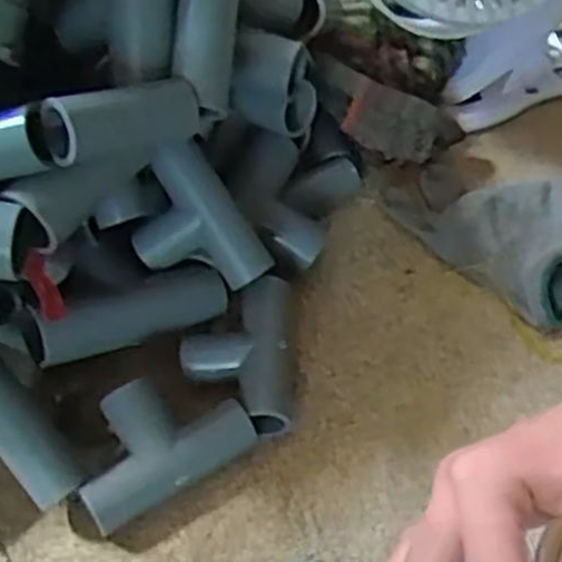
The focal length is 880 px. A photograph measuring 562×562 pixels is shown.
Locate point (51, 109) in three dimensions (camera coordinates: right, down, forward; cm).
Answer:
(-9.6, -7.2, 38.0)

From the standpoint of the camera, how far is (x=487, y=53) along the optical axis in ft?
2.068

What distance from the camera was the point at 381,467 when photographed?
0.446 m

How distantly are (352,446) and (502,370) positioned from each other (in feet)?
0.329

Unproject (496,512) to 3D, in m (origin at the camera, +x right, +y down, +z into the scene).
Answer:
(0.068, 0.072, 0.269)

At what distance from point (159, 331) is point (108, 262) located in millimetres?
46

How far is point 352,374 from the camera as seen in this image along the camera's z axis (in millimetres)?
492

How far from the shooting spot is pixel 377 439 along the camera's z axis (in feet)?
1.506

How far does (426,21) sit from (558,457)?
381mm

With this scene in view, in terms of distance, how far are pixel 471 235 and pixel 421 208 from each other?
50mm

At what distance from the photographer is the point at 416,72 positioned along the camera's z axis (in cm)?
61.2

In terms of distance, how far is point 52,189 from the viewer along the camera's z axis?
385 millimetres

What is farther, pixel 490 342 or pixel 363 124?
pixel 363 124

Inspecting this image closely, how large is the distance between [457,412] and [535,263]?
3.94 inches

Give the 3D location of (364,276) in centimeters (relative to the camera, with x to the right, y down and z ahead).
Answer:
(5.2, -0.3, 54.7)

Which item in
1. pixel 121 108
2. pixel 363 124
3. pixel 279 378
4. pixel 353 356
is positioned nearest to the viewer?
pixel 121 108

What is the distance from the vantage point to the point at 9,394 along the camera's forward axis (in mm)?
430

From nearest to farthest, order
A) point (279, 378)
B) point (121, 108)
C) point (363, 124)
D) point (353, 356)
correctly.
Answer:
point (121, 108) < point (279, 378) < point (353, 356) < point (363, 124)

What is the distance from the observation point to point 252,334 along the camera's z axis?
46.8cm

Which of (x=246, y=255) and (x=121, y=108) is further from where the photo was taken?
(x=246, y=255)

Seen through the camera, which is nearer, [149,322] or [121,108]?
[121,108]

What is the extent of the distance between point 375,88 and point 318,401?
0.217 m

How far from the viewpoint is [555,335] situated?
50.2 cm
